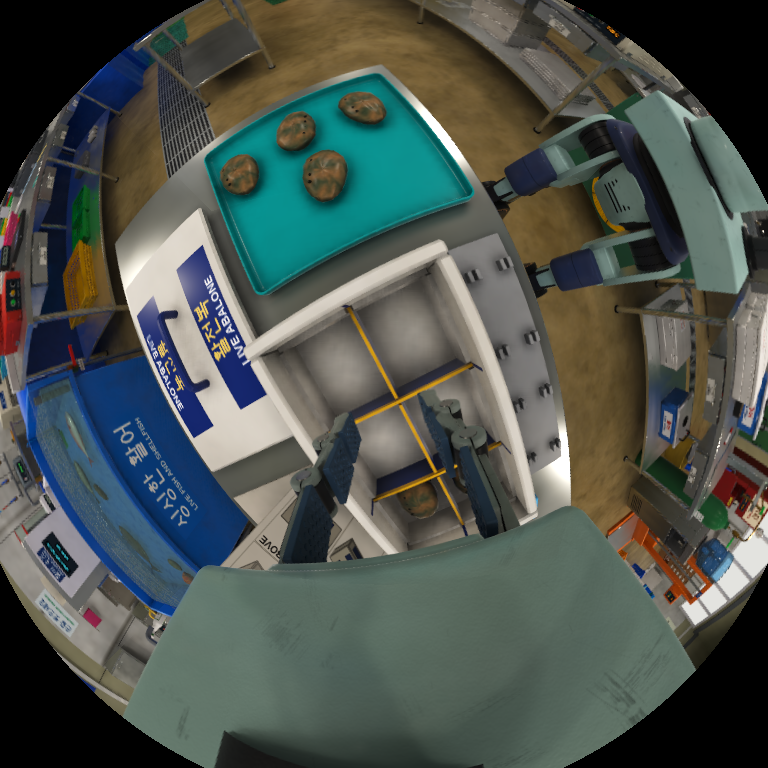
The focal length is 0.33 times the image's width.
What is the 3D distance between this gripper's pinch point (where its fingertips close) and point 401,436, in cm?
15.3

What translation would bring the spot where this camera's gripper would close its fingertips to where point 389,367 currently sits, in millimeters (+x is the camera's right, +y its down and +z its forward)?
(3, -49, 124)

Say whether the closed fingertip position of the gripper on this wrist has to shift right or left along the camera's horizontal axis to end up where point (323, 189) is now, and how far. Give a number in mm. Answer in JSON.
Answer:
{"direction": "left", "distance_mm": 72}

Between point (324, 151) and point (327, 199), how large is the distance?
0.238ft

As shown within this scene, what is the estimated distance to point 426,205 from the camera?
25.0 cm

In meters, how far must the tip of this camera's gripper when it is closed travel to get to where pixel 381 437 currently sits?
0.15

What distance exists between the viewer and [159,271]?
24.1 centimetres

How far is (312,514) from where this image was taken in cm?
9.4

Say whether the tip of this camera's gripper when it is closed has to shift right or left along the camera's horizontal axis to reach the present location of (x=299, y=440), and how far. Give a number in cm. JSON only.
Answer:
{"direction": "left", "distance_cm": 8.3}

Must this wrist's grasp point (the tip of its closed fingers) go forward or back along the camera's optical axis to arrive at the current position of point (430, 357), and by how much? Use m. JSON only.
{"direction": "forward", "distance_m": 0.121}

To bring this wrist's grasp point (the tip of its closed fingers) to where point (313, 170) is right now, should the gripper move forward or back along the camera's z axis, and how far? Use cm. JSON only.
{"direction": "forward", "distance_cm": 4.5}

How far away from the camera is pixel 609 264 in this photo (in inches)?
13.69

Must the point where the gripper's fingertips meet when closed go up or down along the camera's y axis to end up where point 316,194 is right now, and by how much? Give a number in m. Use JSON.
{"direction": "up", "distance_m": 0.247}

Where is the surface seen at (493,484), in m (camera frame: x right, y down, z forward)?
(0.039, 0.036, 0.081)

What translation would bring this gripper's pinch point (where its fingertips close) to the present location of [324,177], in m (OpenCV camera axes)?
(-0.071, -0.264, 0.050)

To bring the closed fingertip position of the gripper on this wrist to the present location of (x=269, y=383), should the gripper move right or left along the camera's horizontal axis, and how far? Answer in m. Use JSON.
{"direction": "left", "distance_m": 0.106}

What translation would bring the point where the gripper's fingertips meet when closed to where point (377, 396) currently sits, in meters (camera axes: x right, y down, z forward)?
(-0.011, -0.015, 0.133)

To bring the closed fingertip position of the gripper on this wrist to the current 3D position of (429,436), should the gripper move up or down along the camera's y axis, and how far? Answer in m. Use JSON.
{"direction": "down", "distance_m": 0.036}

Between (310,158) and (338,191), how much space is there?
0.06 meters

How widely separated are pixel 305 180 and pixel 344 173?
0.154 ft
